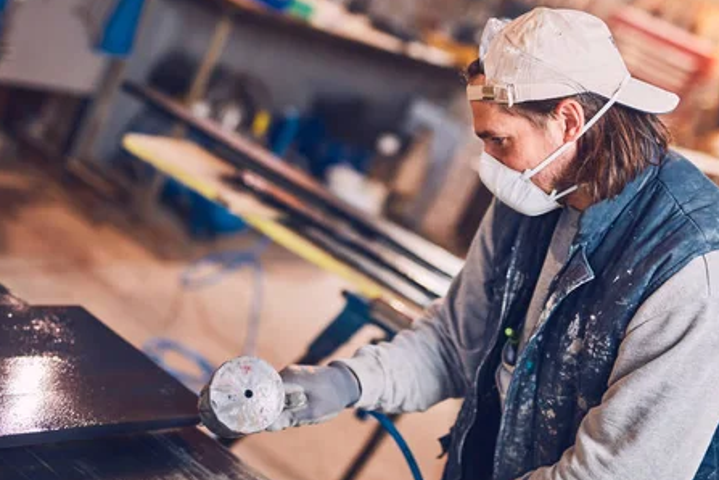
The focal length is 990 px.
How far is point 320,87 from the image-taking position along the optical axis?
255 inches

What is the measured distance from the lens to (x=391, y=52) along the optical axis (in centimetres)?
583

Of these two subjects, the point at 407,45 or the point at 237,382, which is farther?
the point at 407,45

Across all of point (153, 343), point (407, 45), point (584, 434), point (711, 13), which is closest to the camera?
point (584, 434)

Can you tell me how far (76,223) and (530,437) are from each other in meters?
3.16

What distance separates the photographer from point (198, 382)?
348 centimetres

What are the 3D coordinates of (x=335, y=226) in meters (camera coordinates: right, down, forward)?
(-0.08, -0.05, 3.35)

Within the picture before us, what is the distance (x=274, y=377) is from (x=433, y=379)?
0.47 m

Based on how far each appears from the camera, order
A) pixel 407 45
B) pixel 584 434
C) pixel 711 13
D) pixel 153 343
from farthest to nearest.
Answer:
pixel 711 13 → pixel 407 45 → pixel 153 343 → pixel 584 434

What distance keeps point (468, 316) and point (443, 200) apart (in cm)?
445

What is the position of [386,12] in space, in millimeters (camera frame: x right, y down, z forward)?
(191, -1590, 6843)

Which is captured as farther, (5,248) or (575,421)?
(5,248)

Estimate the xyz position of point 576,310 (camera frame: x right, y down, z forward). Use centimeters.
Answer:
(36, 11, 163)

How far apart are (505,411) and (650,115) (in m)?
0.56

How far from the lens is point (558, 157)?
1.66 meters

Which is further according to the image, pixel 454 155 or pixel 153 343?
pixel 454 155

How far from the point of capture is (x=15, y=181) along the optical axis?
4.56m

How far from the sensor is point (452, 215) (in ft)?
21.6

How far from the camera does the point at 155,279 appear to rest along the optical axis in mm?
4258

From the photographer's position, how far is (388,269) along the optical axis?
3259 millimetres

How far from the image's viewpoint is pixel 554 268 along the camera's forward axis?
1709 millimetres

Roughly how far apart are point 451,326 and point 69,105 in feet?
12.0

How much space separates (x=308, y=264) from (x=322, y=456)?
2.19 m
